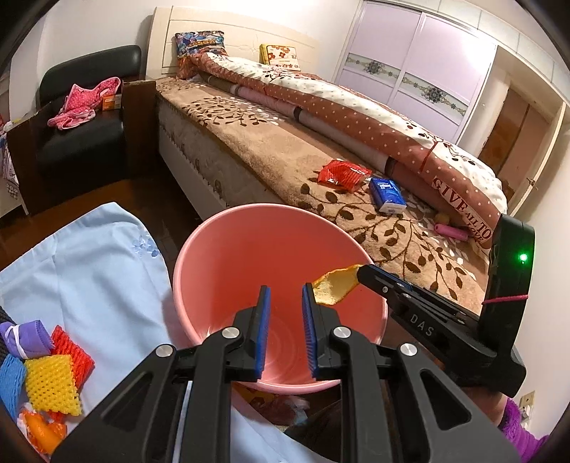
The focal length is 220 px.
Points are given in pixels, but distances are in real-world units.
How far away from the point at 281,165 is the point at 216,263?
25.2 centimetres

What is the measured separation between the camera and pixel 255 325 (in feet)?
0.274

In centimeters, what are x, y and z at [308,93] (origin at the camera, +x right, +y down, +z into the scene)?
(6.7, -42.1, 55.1)

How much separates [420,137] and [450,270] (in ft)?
0.939

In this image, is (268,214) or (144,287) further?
(268,214)

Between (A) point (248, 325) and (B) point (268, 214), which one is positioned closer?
(A) point (248, 325)

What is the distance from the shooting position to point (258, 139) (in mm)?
489

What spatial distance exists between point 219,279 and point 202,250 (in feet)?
0.214

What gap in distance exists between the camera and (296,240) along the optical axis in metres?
0.302

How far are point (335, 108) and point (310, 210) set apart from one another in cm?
33.2

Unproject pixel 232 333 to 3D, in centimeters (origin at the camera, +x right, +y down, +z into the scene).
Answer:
(-2.0, 3.7, 7.5)

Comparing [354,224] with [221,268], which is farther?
[354,224]

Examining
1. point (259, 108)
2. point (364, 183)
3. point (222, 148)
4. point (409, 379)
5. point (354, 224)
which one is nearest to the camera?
point (409, 379)

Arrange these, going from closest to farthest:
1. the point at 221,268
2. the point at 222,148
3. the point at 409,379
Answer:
1. the point at 409,379
2. the point at 221,268
3. the point at 222,148

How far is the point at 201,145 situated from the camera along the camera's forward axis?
0.610 metres

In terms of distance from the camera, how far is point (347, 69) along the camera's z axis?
7.151ft

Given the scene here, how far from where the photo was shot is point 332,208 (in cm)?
36.1

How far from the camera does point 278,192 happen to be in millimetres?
406

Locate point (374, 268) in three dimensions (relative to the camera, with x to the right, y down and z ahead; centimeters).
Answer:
(8.3, 3.1, 19.2)

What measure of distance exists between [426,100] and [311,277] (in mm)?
2542

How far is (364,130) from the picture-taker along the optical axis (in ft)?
1.510

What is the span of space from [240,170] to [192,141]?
308 millimetres

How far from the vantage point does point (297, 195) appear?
385 millimetres
